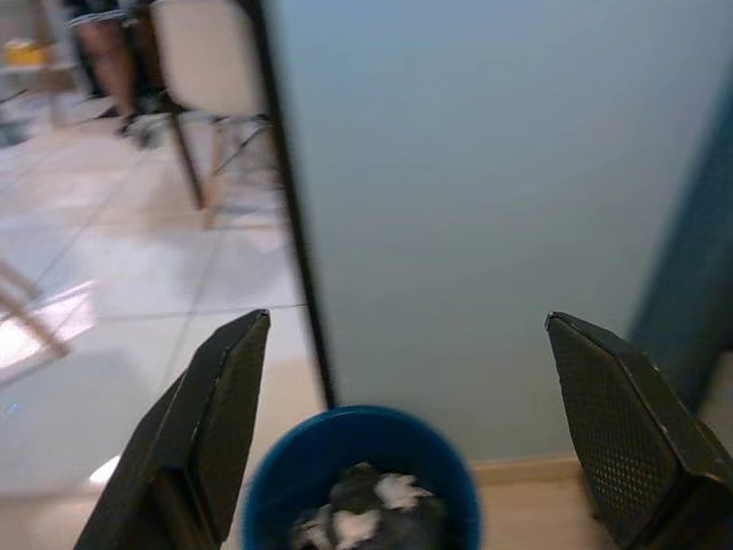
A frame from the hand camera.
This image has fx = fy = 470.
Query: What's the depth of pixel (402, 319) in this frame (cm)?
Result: 62.6 cm.
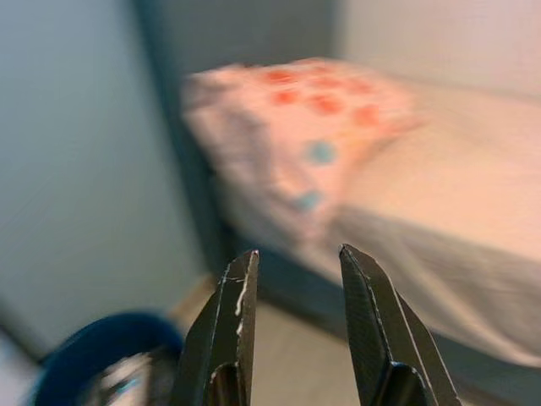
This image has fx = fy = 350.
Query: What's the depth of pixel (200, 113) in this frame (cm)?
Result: 68.3 cm.
